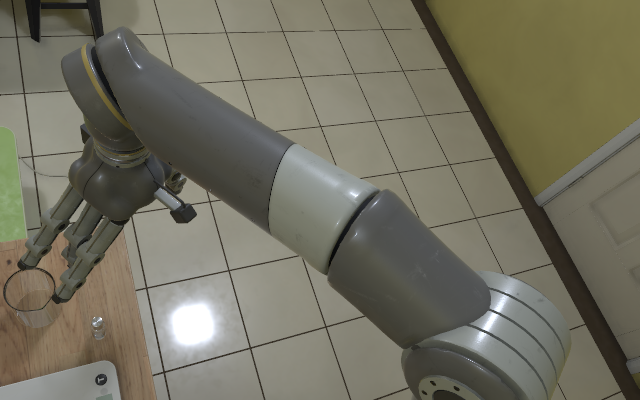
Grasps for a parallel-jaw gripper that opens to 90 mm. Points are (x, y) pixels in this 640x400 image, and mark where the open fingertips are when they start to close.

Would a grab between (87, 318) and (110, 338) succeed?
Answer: Yes

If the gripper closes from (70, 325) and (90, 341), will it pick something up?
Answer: No

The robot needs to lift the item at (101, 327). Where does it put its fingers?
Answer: [[84, 332], [111, 325]]

